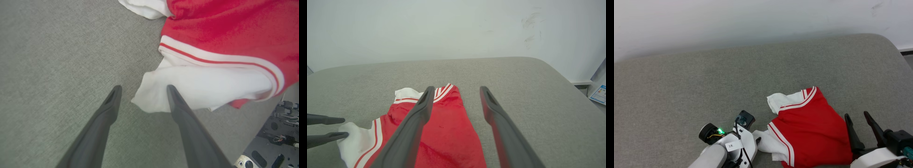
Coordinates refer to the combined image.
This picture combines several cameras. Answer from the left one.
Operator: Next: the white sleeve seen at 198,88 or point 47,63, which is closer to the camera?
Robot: the white sleeve seen at 198,88
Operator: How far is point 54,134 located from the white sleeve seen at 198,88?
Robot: 15.1 centimetres
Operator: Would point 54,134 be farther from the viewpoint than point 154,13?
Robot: nope
